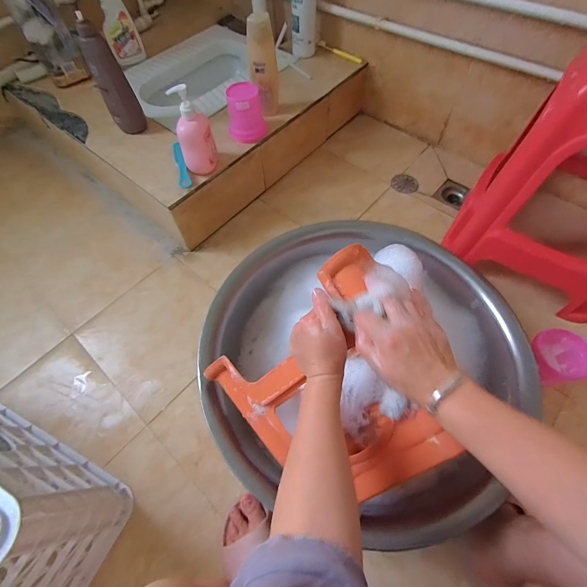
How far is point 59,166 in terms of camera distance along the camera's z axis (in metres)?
1.099

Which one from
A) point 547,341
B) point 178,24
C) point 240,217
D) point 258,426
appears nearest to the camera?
point 258,426

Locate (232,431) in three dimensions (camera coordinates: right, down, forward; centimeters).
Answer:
(-9.5, 21.5, 48.7)

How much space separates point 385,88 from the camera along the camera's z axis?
1.021 meters

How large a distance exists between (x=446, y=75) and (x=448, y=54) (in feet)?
0.165

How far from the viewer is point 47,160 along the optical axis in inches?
42.97

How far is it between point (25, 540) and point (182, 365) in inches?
14.05

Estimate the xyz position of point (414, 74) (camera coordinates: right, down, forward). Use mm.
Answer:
(361, -653, 934)

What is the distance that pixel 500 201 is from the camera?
652 mm

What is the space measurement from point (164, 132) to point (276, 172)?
0.326m

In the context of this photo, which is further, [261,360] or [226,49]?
[226,49]

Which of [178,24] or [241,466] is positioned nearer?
[241,466]

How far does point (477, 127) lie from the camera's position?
92.9 centimetres

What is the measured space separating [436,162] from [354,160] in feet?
0.852

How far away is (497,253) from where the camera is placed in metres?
0.700

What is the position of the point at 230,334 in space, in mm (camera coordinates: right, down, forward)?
(-123, 78, 602)

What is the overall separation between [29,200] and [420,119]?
133.7cm

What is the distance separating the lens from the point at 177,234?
82.6cm

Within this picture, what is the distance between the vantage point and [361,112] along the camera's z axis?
112.4 centimetres

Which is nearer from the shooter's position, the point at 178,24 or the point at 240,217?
the point at 240,217

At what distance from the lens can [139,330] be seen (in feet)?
2.425

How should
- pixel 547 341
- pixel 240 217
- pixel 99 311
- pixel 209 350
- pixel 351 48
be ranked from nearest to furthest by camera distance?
pixel 209 350
pixel 547 341
pixel 99 311
pixel 240 217
pixel 351 48

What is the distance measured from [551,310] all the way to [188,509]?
2.926 ft
